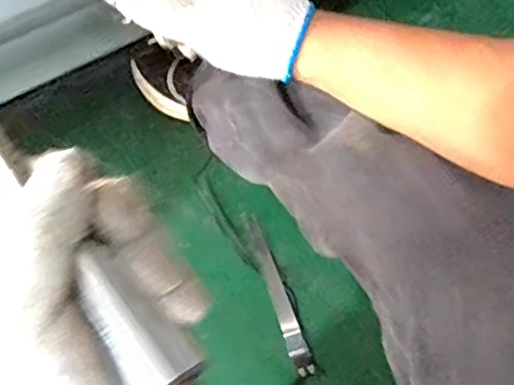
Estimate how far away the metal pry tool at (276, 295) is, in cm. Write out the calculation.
Edge pixels: (247, 214), (308, 376)
Physical size across the view ≈ 23.4 cm
Apparent size = sqrt((308 - 247)^2 + (376 - 214)^2) = 173 px
Focal length ≈ 620 px
Distance = focal length * physical size / apparent size = 620 * 23.4 / 173 = 83.9 cm
